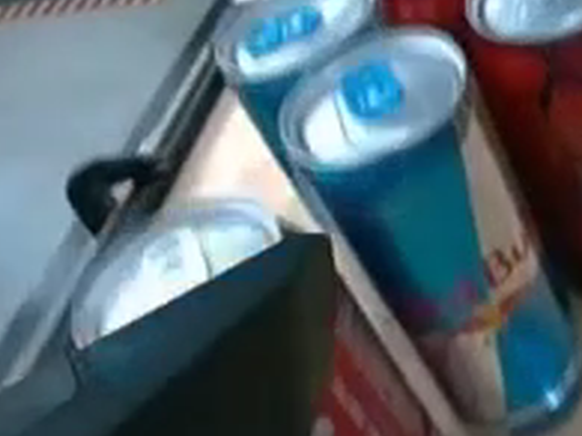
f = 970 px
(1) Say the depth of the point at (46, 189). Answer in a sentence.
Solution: The depth is 2.41m.
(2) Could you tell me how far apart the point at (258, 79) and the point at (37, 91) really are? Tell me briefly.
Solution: ~2.56m
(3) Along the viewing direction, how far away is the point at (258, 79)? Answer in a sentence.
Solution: It's about 0.29m away.
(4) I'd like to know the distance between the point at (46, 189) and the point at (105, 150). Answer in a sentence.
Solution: That's roughly 0.15m.
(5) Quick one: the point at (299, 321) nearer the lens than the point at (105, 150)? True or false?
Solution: True.
